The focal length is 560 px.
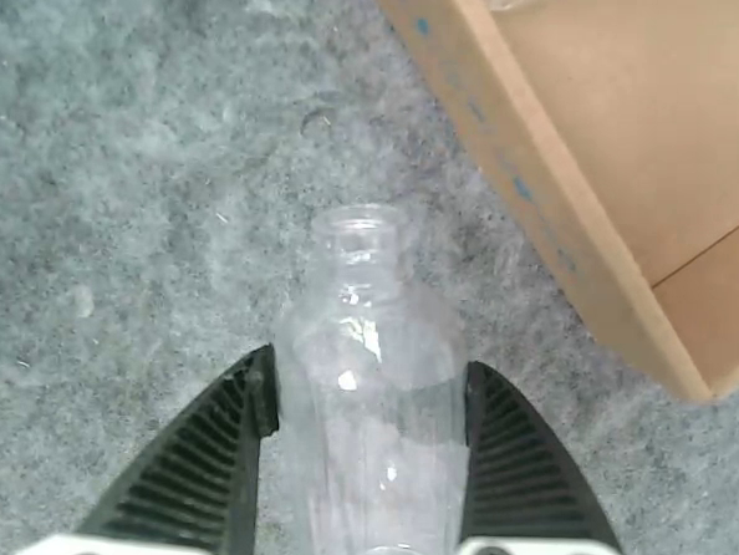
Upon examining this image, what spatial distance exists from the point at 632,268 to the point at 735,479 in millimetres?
135

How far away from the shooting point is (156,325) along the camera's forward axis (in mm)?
170

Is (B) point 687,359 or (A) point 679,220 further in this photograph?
(A) point 679,220

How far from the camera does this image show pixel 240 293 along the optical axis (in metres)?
0.170

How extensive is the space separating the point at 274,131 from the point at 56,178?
6.2 centimetres

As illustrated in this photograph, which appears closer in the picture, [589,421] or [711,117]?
[711,117]

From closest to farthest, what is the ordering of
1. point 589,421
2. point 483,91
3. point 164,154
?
point 483,91, point 164,154, point 589,421

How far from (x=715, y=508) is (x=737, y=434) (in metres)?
0.030

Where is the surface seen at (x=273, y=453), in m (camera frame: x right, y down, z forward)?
(-0.031, 0.056, 0.179)

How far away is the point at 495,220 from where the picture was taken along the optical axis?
175 millimetres

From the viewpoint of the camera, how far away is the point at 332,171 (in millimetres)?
167

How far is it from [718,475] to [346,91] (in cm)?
18.8

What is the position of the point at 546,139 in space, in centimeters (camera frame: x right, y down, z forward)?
(3.5, -2.8, 11.3)

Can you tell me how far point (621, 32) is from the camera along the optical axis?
0.165 meters

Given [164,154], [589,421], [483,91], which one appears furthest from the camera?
[589,421]

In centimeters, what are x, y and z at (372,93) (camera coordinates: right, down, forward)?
(0.1, -5.3, 16.3)

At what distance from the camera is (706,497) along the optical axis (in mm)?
205

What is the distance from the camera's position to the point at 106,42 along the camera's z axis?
15.4cm

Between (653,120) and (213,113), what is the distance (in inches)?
5.13

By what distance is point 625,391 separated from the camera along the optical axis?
7.59 inches

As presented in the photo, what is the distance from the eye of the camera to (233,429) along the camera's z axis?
103 millimetres

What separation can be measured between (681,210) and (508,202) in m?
0.057

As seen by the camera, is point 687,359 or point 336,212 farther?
point 336,212
